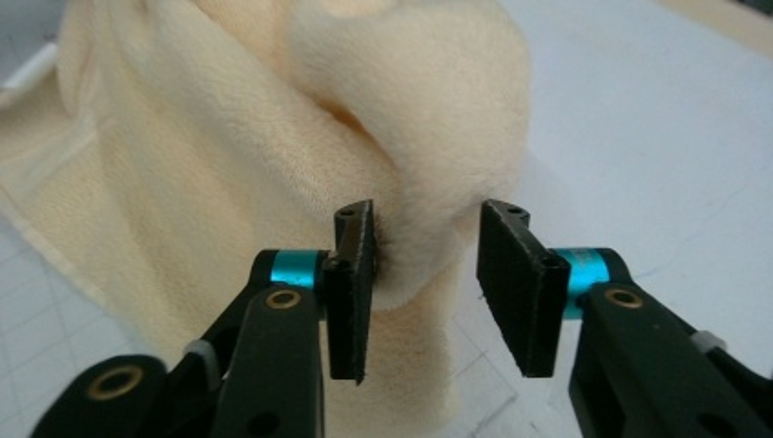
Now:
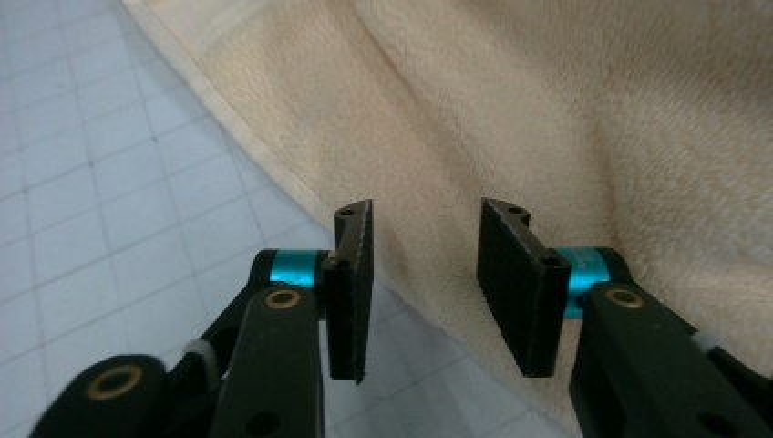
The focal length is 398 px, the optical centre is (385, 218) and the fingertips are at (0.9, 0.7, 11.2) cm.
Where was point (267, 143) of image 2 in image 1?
[72, 261]
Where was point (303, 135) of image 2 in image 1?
[96, 253]
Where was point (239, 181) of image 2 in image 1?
[50, 293]
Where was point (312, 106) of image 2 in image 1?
[105, 231]
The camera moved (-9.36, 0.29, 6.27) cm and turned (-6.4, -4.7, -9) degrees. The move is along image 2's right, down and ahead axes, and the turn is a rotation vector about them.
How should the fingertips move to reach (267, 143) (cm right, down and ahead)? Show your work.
Same point in image 1: (72, 261)
Lens distortion: small
With the camera's turn undone = (72, 261) rotated by (6.4, 4.7, 9) degrees = (122, 171)
Disparity in x = 122 − 267 = -145 px
Pixels from centre = 122 − 385 = -263 px
Depth = (focal length × move right − pixels from centre × move ahead) ÷ disparity = (398 × (-9.36) − (-263) × 6.27) ÷ (-145) = (-3725.28 − (-1649.01)) ÷ (-145) = -2076.27 ÷ (-145) = 14.3 cm
Right of the camera = (x − centre x) × depth ÷ focal length = (267 − 385) × 14.3 ÷ 398 = -4.2 cm
Down from the camera = (y − centre y) × depth ÷ focal length = (143 − 218) × 14.3 ÷ 398 = -2.7 cm
Offset = (right, down, depth) − fingertips = (-4.2, -2.7, 14.3) − (0.9, 0.7, 11.2) = (-5.1, -3.4, 3.1) cm
If I closed now, would that point be between the fingertips? no
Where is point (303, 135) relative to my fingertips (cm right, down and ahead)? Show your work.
Same point in image 1: (96, 253)
Lens distortion: small
With the camera's turn undone = (96, 253) rotated by (6.4, 4.7, 9) degrees = (144, 167)
Disparity in x = 144 − 303 = -159 px
Pixels from centre = 144 − 385 = -241 px
Depth = (focal length × move right − pixels from centre × move ahead) ÷ disparity = (398 × (-9.36) − (-241) × 6.27) ÷ (-159) = (-3725.28 − (-1511.07)) ÷ (-159) = -2214.21 ÷ (-159) = 13.9 cm
Right of the camera = (x − centre x) × depth ÷ focal length = (303 − 385) × 13.9 ÷ 398 = -2.9 cm
Down from the camera = (y − centre y) × depth ÷ focal length = (135 − 218) × 13.9 ÷ 398 = -2.9 cm
Offset = (right, down, depth) − fingertips = (-2.9, -2.9, 13.9) − (0.9, 0.7, 11.2) = (-3.8, -3.6, 2.7) cm
If I closed now, would that point be between the fingertips? no
